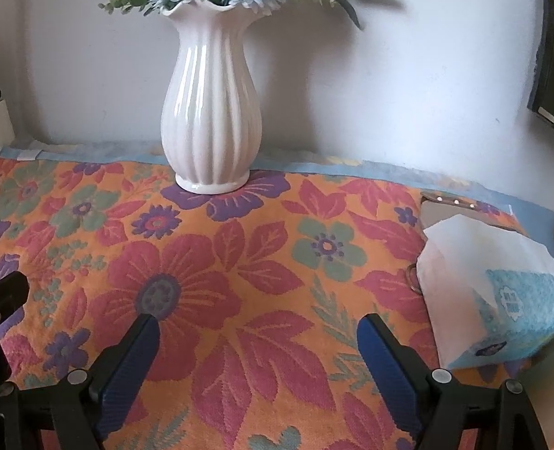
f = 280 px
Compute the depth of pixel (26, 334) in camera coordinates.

Around 0.120 metres.

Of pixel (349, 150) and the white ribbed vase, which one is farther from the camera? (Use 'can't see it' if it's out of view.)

Pixel (349, 150).

